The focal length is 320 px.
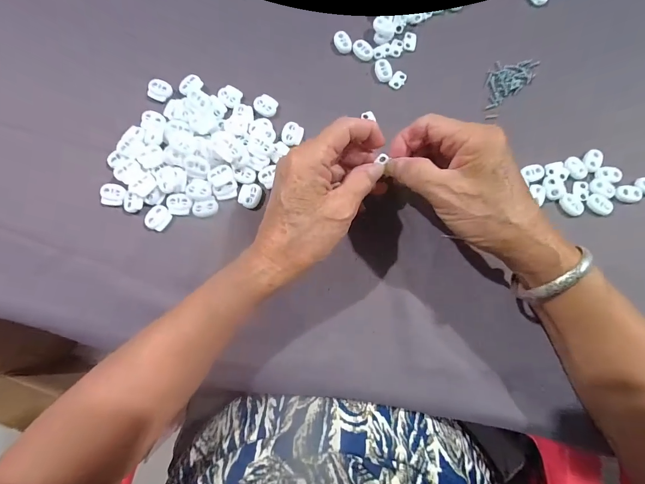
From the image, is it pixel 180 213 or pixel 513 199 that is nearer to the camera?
pixel 513 199

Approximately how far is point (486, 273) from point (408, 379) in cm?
11.5

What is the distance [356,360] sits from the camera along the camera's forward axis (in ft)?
0.89

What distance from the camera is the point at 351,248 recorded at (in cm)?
27.8

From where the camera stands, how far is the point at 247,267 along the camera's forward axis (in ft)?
0.70

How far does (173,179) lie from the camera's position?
28.0cm

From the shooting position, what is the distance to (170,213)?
28.2 centimetres

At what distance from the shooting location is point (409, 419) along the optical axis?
0.27m

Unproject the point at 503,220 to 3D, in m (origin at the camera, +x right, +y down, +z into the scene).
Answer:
(0.116, -0.013, 0.200)

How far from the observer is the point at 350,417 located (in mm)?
261

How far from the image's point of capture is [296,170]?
0.684 ft

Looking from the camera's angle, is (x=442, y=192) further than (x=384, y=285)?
No

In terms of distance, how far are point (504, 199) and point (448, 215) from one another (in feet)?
0.11

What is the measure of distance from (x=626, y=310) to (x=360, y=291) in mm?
177

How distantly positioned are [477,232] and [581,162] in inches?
6.61

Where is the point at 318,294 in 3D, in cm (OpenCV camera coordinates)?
(-0.3, 4.6, 27.1)

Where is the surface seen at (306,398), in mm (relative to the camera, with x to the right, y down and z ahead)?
(-14, 139, 278)

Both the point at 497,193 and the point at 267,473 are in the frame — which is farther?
the point at 267,473

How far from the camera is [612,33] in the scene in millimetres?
434

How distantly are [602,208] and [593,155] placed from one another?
52 millimetres

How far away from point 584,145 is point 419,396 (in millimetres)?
463
